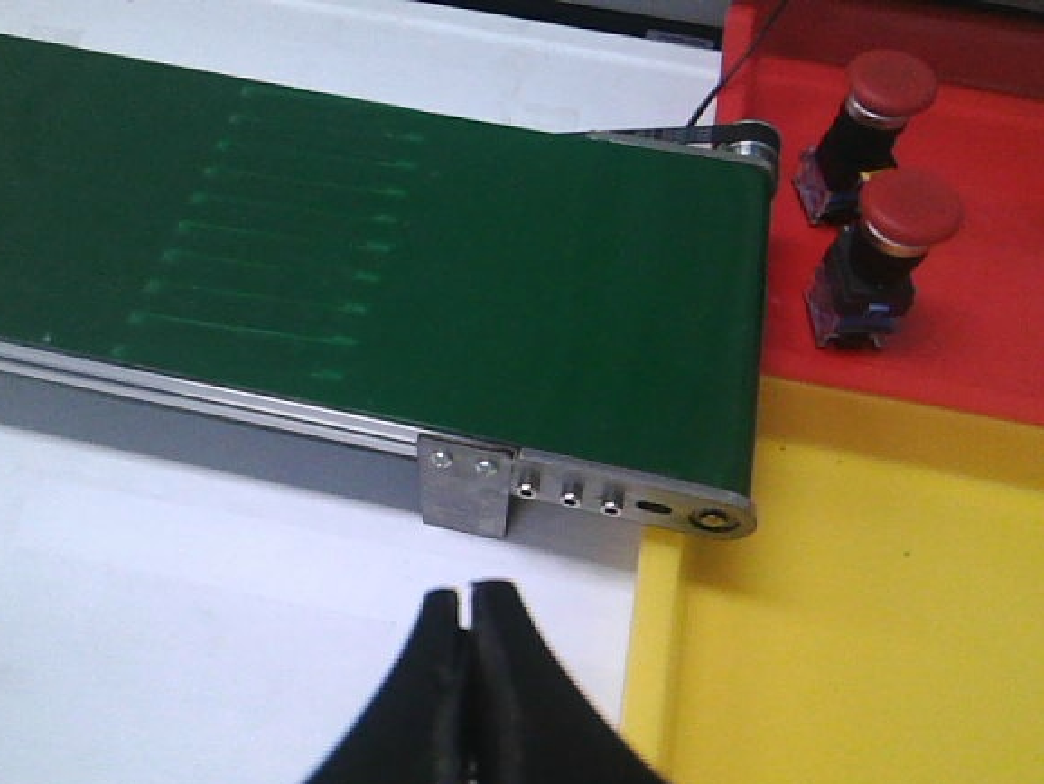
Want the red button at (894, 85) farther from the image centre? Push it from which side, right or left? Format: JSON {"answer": "left"}
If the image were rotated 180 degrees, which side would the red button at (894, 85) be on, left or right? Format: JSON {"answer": "left"}
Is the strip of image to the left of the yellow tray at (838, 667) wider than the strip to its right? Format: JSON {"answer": "yes"}
